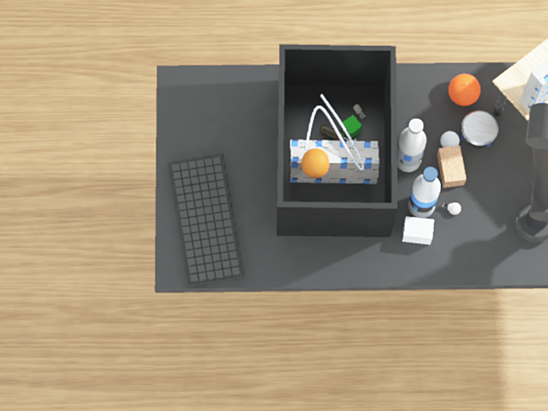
Q1. Let me know the depth of the bottle near (425,193). [feet]
A1. 12.5 feet

Q2. What distance separates the cube near (352,126) from the camera? [feet]
A2. 13.0 feet

Q3. So is the block near (418,230) further from the camera than 6 feet, would you say? True or false?
A3. true

Q4. So how far away from us is the spot at (529,316) in this picture? [feet]
A4. 15.3 feet

